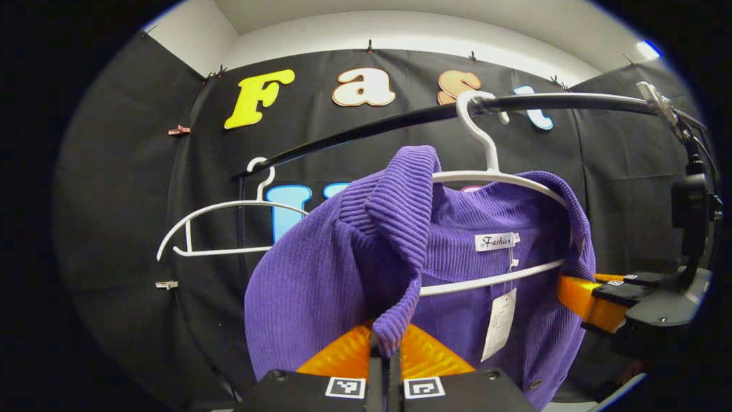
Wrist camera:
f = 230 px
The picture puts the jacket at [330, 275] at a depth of 13.4 centimetres.
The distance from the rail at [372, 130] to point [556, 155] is 96.9 centimetres.
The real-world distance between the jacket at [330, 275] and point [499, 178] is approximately 15.5 centimetres.
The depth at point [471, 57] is 78.5 centimetres.
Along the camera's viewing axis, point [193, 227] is 69.5 centimetres out.
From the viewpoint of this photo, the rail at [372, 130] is 24.2 centimetres away.
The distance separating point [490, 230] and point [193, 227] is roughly 95.6 centimetres.
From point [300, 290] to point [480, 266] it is 15.2 centimetres.
